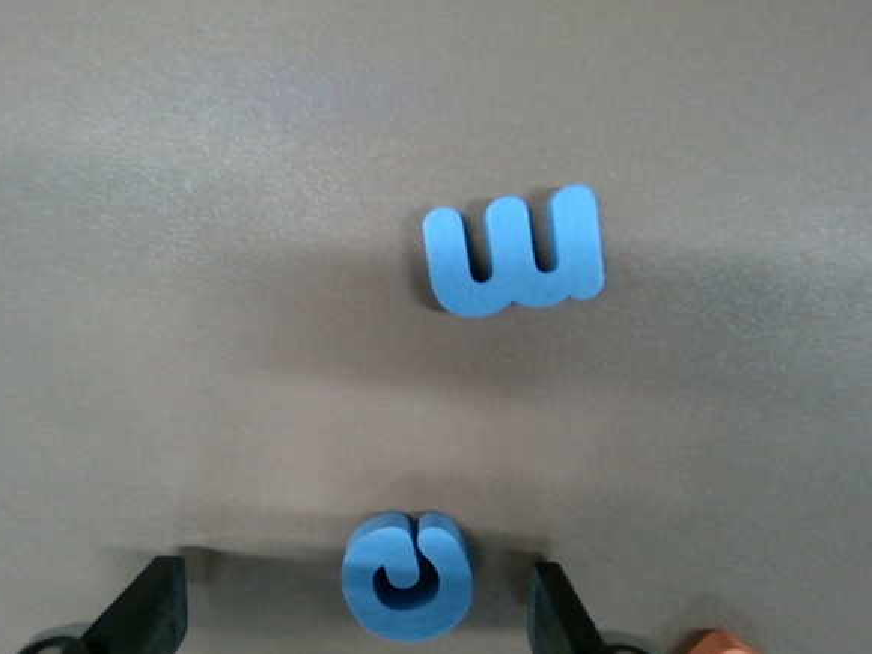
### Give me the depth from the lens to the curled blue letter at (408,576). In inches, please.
6 in.

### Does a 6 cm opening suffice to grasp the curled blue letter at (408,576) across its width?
Yes

